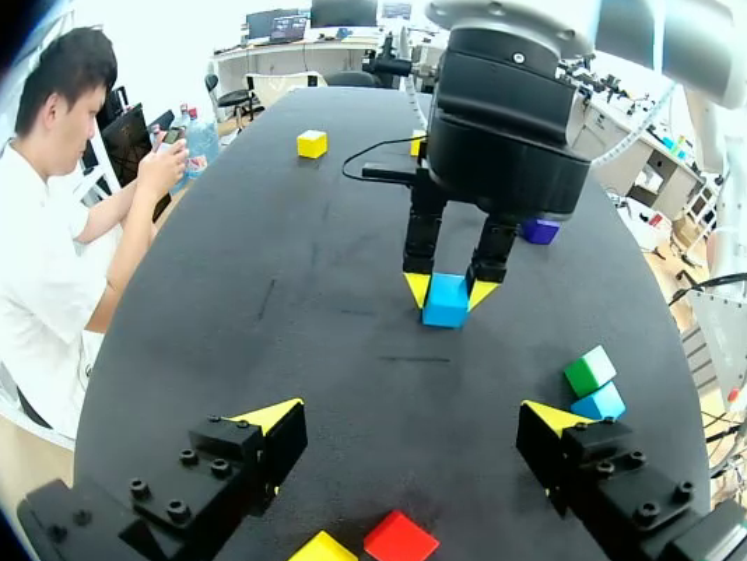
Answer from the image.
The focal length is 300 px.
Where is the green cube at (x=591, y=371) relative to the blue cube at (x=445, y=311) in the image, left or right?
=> Right.
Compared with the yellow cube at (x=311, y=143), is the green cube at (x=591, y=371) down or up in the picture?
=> Down.
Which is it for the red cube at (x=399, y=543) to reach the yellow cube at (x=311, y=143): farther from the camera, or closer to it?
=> Farther.
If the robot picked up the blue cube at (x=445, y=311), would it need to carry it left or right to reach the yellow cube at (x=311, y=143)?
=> Left.
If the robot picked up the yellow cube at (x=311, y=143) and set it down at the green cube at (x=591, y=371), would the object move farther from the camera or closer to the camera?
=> Closer.
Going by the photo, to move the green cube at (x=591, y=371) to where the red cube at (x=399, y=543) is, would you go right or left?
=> Left.
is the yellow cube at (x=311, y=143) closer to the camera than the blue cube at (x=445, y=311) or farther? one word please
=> Farther.
